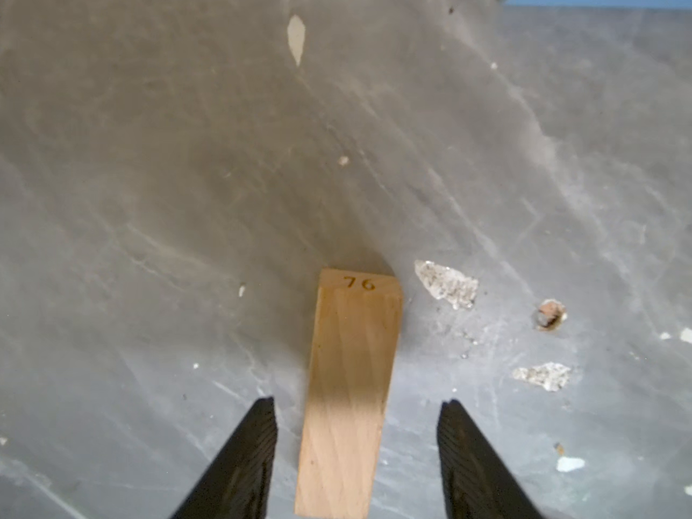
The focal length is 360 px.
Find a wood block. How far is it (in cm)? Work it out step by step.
Position in the image: (357, 298)
Endpoints: (308, 391), (386, 400)
Size in the image = √((386 - 308)² + (400 - 391)²) = 79 px
Real size ≈ 2.3 cm
Depth = focal length · real size / size in the image = 360 · 2.3 / 79 = 10.5 cm
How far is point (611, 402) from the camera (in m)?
0.130
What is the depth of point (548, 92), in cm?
10.6
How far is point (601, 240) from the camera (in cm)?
11.6
